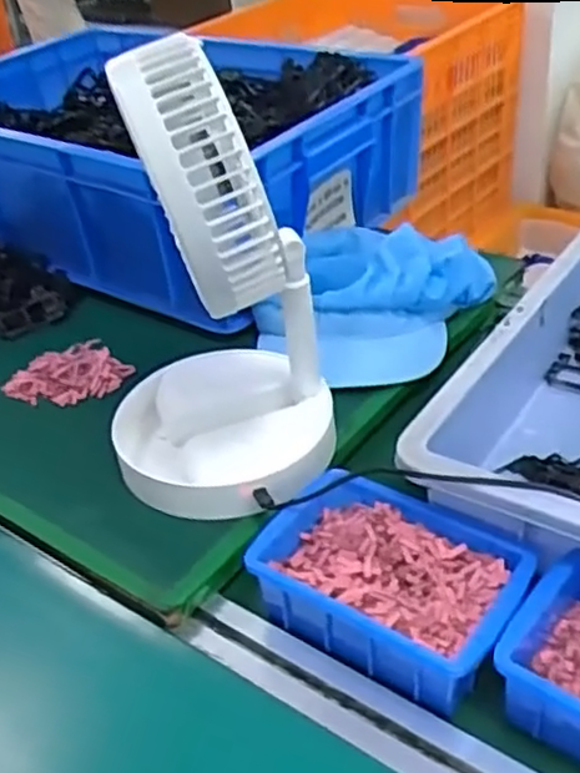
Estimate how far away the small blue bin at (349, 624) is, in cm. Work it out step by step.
Endpoints: (270, 519), (495, 645)
Physical size ≈ 15.5 cm
Apparent size = √((495 - 270)² + (645 - 519)²) = 258 px
Focal length ≈ 840 px
Distance from the camera = focal length · physical size / apparent size = 840 · 15.5 / 258 = 50.5 cm
